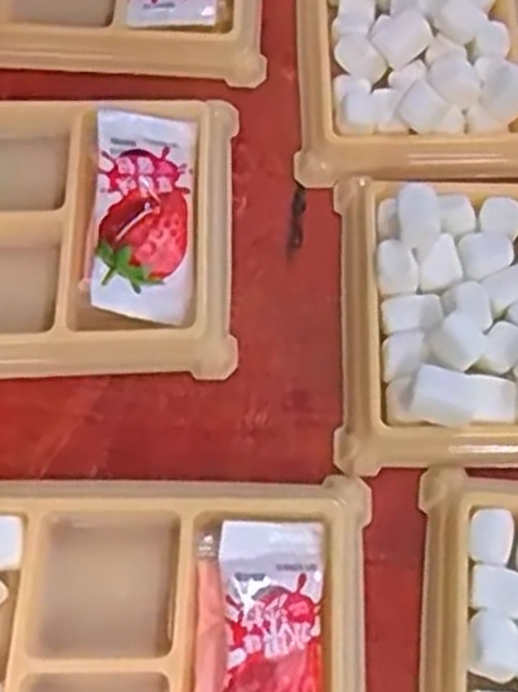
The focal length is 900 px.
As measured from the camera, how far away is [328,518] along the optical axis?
0.715 feet

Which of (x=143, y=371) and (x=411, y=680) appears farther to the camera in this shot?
(x=143, y=371)

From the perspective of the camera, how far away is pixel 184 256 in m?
0.238

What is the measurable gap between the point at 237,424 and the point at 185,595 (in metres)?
0.042

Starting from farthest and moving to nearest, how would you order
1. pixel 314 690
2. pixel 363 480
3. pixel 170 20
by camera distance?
pixel 170 20
pixel 363 480
pixel 314 690

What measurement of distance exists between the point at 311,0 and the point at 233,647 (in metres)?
0.178

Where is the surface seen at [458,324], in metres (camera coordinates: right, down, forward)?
(0.048, -0.005, 0.216)

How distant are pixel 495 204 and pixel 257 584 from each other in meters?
0.113

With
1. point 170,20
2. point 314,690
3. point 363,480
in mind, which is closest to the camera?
point 314,690

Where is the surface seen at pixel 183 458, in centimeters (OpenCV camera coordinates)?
(-1.8, 2.7, 22.9)

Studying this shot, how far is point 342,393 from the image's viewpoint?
0.759 feet

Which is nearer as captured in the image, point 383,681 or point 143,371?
point 383,681

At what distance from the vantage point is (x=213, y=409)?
23.3cm

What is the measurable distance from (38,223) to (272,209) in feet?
0.200

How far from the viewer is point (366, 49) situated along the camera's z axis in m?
0.246

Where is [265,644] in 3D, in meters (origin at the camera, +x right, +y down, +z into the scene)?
(0.002, 0.063, 0.203)

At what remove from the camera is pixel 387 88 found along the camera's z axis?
247 millimetres

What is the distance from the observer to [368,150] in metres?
0.240

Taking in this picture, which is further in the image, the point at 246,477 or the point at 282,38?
the point at 282,38

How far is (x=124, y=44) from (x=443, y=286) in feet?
0.377

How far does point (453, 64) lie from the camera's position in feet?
0.801

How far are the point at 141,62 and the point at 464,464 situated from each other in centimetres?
14.4

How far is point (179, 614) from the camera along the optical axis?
0.692 feet
